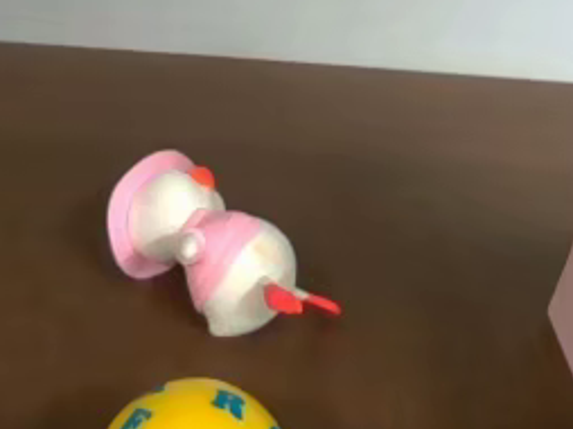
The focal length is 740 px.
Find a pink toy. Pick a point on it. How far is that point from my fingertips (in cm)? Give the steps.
Where the fingertips would meet: at (236, 426), depth ≈ 9.5 cm
Pink toy: at (174, 224), depth ≈ 35.0 cm
Ahead = object depth - fingertip depth = 35.0 - 9.5 = 25.5 cm
Right of the fingertips ≈ -3.2 cm
Down from the fingertips ≈ -0.6 cm
Total distance = √(ahead² + right² + down²) = √(25.5² + (-3.2)² + (-0.6)²) = 25.7 cm
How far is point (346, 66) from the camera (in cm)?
62.4
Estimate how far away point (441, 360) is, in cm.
34.2
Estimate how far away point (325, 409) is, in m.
0.312
